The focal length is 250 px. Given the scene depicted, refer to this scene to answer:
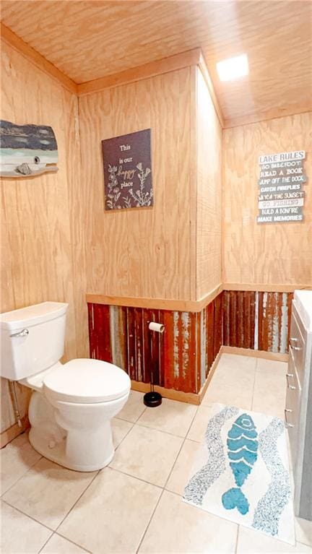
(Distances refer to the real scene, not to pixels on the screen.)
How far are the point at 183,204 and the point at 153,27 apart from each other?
38.1 inches

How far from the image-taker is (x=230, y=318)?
2.64 m

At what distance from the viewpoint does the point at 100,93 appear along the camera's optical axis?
6.05ft

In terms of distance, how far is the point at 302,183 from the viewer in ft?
7.38

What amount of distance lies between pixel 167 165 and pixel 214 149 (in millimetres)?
652

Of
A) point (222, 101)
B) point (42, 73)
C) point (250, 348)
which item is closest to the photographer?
point (42, 73)

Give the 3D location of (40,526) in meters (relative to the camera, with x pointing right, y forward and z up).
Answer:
(-0.48, 1.04, -1.04)

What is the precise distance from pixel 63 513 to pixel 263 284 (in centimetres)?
222

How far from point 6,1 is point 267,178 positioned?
2143 mm

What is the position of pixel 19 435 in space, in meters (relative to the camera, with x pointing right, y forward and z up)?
(-0.85, 1.57, -0.99)

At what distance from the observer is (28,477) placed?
1274mm

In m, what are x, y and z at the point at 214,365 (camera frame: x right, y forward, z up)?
(0.53, 2.30, -0.81)

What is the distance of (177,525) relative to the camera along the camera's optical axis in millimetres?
1039

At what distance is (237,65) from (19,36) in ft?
4.50

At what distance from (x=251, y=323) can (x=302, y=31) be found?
219cm

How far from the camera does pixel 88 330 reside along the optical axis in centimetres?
215

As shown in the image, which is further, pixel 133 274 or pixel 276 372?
pixel 276 372

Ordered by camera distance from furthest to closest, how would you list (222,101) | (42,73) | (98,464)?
(222,101), (42,73), (98,464)

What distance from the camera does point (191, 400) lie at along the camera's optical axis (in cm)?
183

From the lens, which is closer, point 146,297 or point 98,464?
point 98,464

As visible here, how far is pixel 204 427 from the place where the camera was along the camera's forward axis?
5.24 feet

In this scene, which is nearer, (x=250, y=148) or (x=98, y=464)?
(x=98, y=464)

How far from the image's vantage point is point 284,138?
7.43 feet
